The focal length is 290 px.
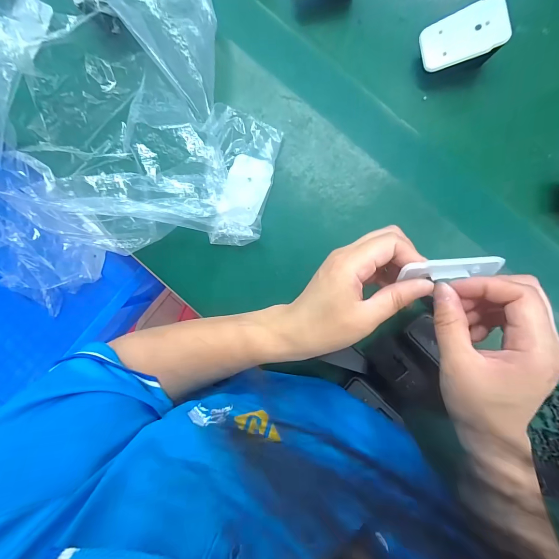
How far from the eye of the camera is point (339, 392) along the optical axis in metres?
0.28

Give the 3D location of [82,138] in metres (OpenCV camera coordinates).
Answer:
(-0.223, -0.159, 0.331)

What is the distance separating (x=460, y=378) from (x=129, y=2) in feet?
1.48

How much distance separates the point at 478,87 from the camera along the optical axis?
30.0 centimetres

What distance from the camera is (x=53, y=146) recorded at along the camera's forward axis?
330 millimetres

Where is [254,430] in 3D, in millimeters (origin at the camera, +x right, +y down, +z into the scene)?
(-16, 95, 185)

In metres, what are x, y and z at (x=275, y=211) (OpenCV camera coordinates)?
(-0.004, -0.073, 0.314)

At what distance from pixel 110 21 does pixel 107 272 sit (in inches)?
17.47

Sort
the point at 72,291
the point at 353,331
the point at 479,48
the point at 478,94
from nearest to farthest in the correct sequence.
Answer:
the point at 353,331 < the point at 479,48 < the point at 478,94 < the point at 72,291

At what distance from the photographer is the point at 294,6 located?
318mm

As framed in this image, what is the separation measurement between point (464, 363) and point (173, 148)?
30.9 centimetres

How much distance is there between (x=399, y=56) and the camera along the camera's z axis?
30.8cm

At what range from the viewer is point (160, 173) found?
29.7 cm

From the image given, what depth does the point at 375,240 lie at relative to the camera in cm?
20.4

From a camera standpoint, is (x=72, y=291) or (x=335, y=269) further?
(x=72, y=291)

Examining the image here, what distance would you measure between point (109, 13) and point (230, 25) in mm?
120

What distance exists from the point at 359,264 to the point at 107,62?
0.36 metres

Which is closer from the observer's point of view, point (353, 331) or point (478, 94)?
point (353, 331)

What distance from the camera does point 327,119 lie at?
30.8cm

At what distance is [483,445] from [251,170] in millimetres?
306

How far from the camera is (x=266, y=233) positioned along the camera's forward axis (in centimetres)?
31.7

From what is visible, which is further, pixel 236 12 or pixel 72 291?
pixel 72 291

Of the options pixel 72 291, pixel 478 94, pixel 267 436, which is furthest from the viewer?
pixel 72 291
